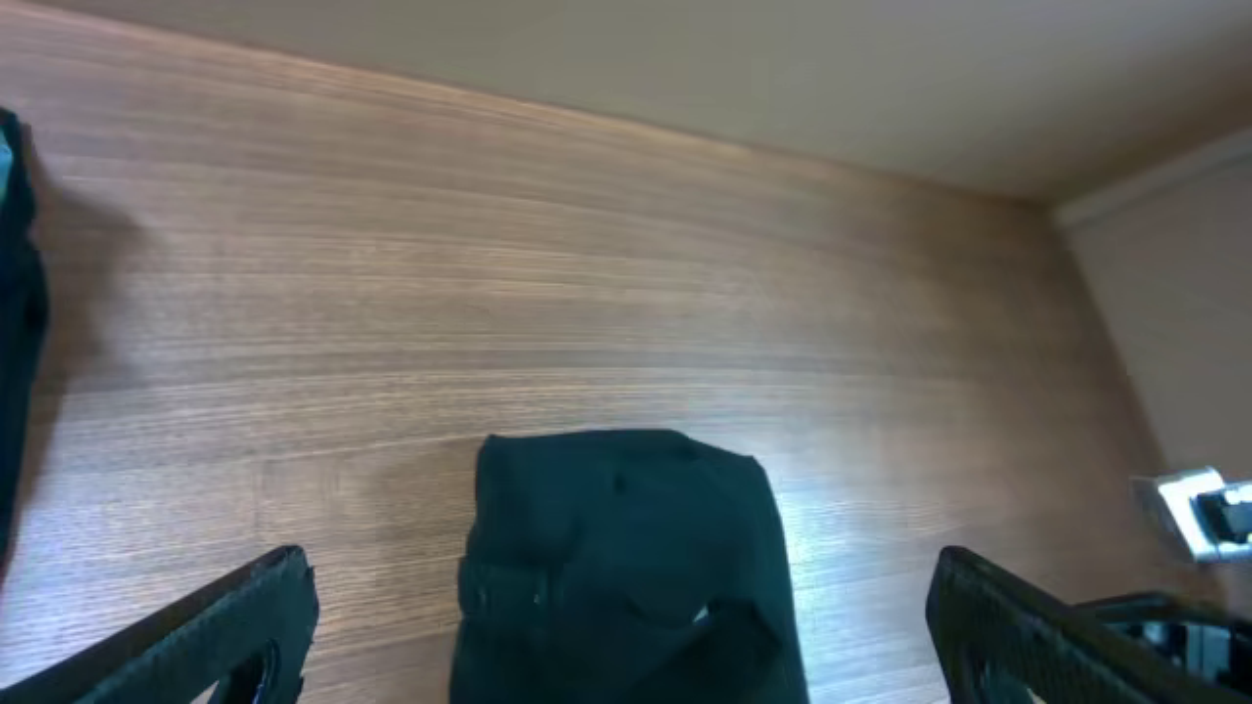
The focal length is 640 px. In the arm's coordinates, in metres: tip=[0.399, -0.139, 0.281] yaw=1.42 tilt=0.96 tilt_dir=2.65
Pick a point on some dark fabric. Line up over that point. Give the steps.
Dark fabric: at (623, 583)
Spot straight below the gripper: (383, 622)
Error right in the picture ≈ 0.127 m
Error up in the picture ≈ 0.024 m
Picture right, in the arm's axes = (cos(yaw), sin(yaw)) = (cos(1.42), sin(1.42)) = (0.150, 0.989)
Picture up, in the arm's axes = (-sin(yaw), cos(yaw)) = (-0.989, 0.150)
Move = error right · picture right + error up · picture up = 0.127 · (0.150, 0.989) + 0.024 · (-0.989, 0.150) = (-0.005, 0.129) m
Goal = tip + move = (0.399, -0.139) + (-0.005, 0.129) = (0.394, -0.010) m
Length of the move = √((-0.005)² + 0.129²) = 0.129 m
Lined up before moving (within 0.02 m)? 0.129 ≥ 0.02, so no
